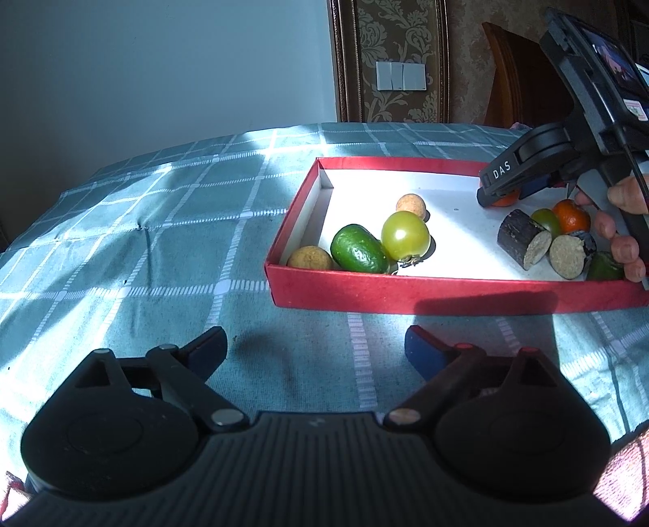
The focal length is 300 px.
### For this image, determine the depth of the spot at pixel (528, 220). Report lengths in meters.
Somewhere near 0.186 meters.

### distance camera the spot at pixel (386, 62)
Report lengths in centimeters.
Maybe 72.3 centimeters.

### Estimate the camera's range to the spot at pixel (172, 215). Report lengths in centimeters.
Maybe 31.1 centimeters.

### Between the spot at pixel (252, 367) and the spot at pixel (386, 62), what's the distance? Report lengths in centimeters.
About 87.1 centimeters, straight-line.

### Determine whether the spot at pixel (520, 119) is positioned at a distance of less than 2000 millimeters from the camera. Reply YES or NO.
YES

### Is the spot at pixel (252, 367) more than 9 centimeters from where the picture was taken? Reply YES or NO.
YES

